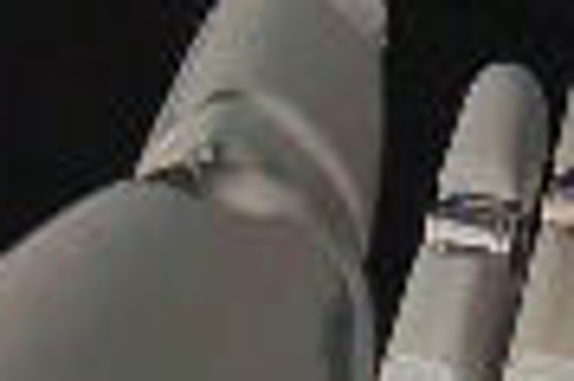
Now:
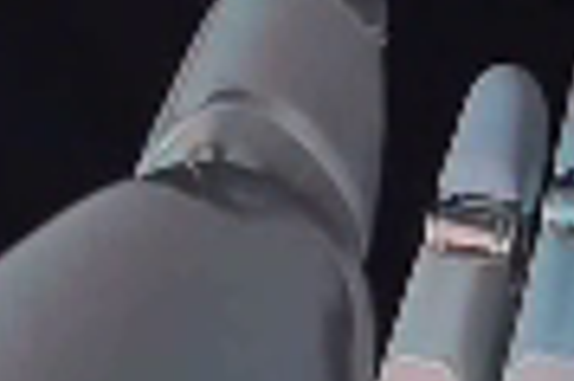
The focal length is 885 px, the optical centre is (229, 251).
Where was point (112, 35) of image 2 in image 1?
out of view
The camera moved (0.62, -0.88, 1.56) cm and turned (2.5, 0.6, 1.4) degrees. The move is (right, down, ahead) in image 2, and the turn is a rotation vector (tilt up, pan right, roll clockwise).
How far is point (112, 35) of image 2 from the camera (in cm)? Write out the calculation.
Match in image 1: out of view, so can't triangulate
Estimated depth ≈ 57.8 cm
